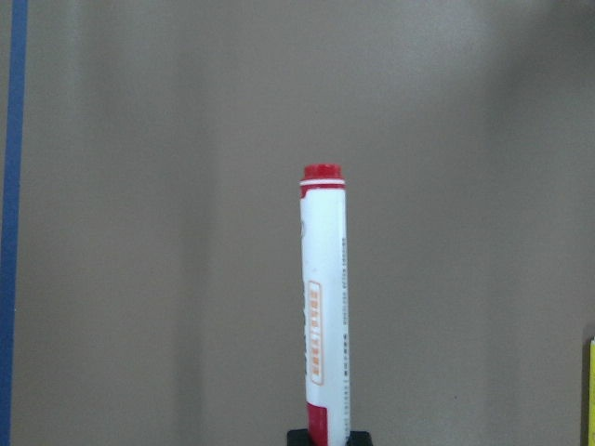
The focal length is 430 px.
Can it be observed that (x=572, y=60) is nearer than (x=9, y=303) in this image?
No

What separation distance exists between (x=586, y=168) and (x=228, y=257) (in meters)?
0.25

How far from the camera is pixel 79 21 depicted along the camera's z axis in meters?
0.27

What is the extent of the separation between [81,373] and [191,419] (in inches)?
2.96

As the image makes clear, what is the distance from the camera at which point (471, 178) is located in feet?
0.94

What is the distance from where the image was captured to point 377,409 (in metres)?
0.28

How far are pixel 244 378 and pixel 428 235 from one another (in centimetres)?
15.1

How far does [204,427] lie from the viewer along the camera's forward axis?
0.899ft

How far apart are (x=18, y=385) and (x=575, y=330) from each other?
14.25 inches

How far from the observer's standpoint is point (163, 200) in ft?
0.90

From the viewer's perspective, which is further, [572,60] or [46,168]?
[572,60]

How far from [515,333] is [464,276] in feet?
0.17

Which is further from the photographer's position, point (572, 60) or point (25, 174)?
point (572, 60)

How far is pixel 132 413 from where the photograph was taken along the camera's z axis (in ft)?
0.89

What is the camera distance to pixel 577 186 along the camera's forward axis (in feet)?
0.95

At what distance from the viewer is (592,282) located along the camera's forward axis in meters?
0.29

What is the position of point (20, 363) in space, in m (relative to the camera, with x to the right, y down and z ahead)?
(-0.172, 0.087, 0.267)

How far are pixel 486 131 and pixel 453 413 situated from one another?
18.8cm

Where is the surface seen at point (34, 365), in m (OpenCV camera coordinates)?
(-0.164, 0.088, 0.268)

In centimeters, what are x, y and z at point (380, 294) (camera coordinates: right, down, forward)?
(5.4, 4.5, 28.1)

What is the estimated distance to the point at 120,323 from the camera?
0.892 ft
